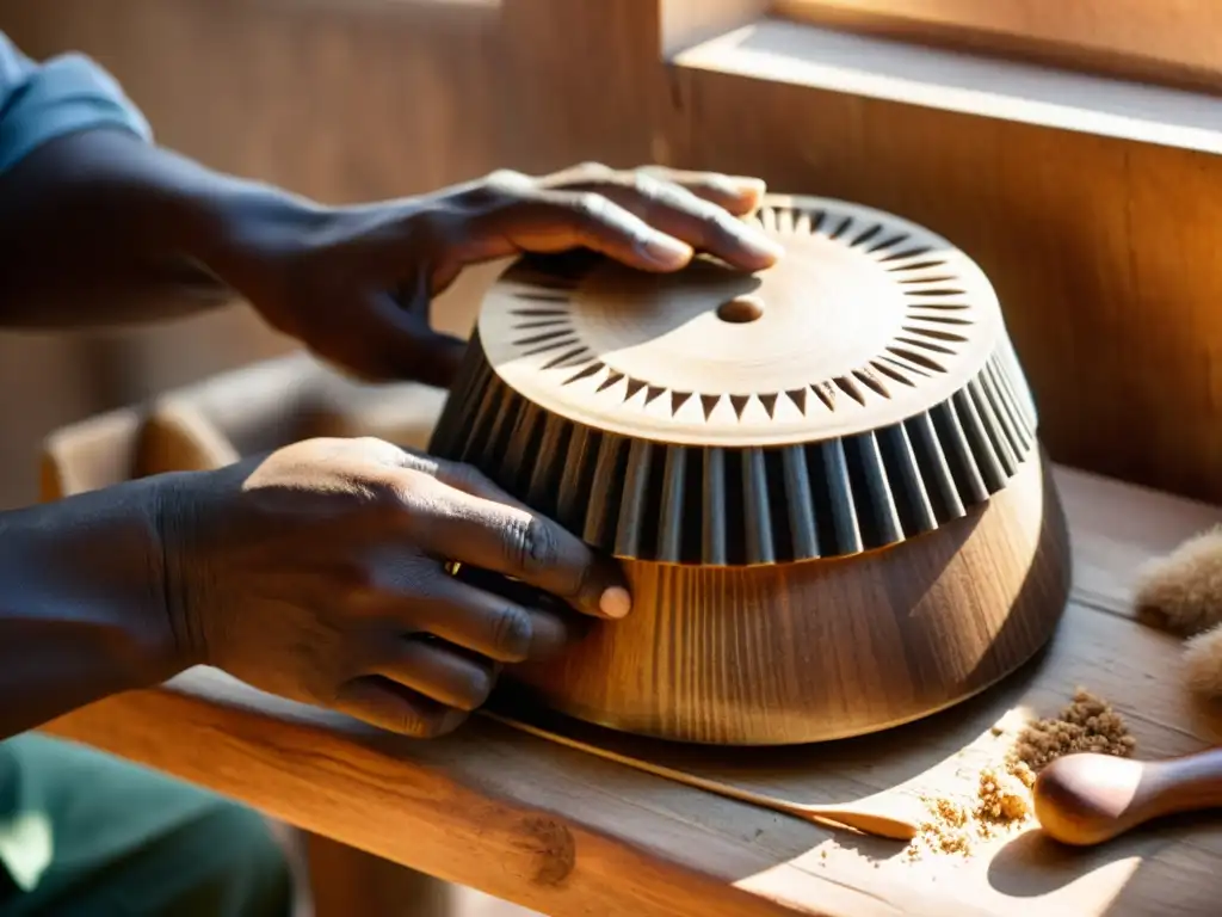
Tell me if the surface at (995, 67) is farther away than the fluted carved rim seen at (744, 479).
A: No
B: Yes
B
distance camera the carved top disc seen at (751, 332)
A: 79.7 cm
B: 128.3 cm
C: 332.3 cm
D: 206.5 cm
A
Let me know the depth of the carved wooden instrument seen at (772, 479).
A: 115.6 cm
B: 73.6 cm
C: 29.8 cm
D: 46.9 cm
B
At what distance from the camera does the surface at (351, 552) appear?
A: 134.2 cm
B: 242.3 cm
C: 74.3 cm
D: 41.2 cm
C
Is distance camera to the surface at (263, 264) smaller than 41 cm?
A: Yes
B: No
B
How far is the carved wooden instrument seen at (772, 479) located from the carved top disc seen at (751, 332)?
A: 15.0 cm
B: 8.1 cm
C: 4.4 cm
B
